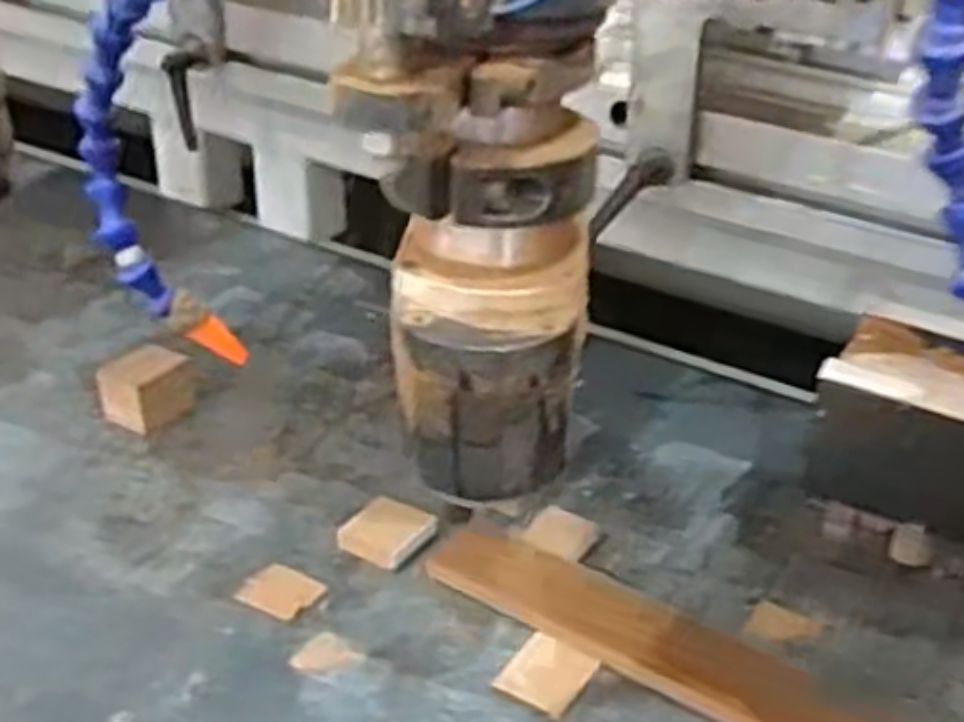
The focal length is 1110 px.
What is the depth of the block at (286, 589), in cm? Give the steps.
Edge pixels: (247, 578), (313, 607)
Physical size: about 3.9 cm
Apparent size = sqrt((313 - 247)^2 + (607 - 578)^2) = 72 px
Depth = focal length * physical size / apparent size = 1110 * 3.9 / 72 = 60.1 cm
